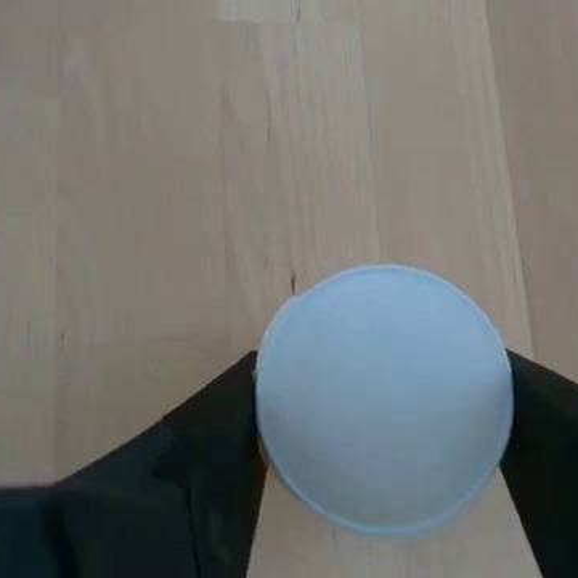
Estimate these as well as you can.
[INFO] width across the white cap (inches): 1.7
[INFO] range to the white cap (inches): 3.5
